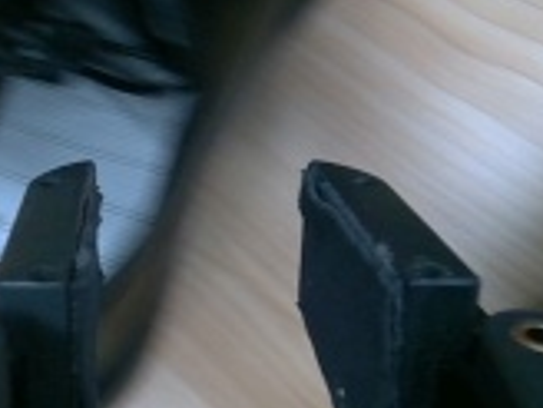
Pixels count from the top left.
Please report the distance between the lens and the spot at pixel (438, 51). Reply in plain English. Roughly 10.1 inches.
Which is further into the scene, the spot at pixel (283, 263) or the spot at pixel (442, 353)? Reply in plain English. The spot at pixel (283, 263) is the more distant one.
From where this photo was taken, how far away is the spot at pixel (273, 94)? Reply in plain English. It's about 9.8 inches away.
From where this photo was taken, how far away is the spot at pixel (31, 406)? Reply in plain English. Estimated at 2.8 inches.
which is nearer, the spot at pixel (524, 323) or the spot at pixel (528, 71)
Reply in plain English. The spot at pixel (524, 323), by the look of it.
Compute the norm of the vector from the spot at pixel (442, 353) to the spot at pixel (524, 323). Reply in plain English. They're about 0.3 inches apart.
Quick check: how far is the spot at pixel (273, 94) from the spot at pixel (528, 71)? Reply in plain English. I'd say 3.3 inches.
